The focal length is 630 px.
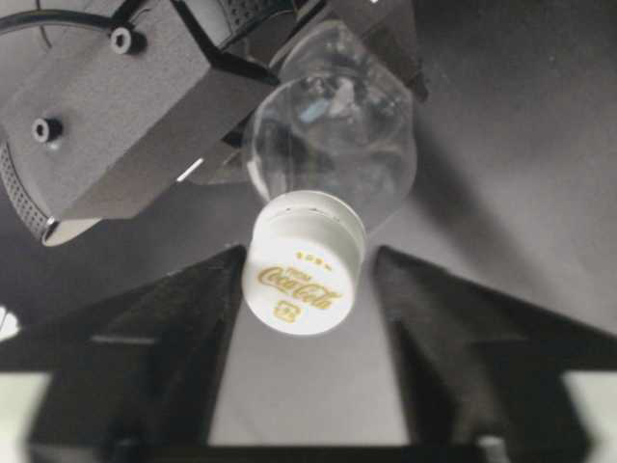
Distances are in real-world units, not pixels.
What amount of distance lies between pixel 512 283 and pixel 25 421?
0.332 m

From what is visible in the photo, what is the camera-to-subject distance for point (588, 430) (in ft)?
0.256

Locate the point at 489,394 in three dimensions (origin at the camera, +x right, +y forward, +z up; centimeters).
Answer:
(2.4, 8.0, -2.0)

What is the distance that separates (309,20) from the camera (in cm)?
22.8

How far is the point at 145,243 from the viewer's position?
40.0cm

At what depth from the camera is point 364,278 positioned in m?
0.383

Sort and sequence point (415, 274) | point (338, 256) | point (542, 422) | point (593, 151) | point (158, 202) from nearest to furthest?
point (542, 422)
point (415, 274)
point (338, 256)
point (593, 151)
point (158, 202)

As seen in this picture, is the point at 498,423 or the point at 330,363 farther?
the point at 330,363

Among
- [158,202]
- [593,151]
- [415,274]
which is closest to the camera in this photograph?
[415,274]

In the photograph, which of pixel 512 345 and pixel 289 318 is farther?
pixel 289 318

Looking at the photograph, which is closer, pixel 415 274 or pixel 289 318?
pixel 415 274

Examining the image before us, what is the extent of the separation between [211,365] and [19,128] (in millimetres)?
74

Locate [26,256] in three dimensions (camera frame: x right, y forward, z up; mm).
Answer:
(-187, 421, -10)

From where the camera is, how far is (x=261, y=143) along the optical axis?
0.202 m

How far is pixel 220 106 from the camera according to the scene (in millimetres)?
143

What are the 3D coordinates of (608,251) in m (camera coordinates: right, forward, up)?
(0.170, 0.351, -0.006)

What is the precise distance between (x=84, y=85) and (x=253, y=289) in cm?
6.1

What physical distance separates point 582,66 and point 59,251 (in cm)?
33.1

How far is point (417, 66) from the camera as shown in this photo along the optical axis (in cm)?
25.7

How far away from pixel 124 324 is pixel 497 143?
0.907ft

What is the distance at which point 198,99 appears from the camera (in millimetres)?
135

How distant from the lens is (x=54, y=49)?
0.458 ft

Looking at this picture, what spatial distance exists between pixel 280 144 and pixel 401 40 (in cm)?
7.5
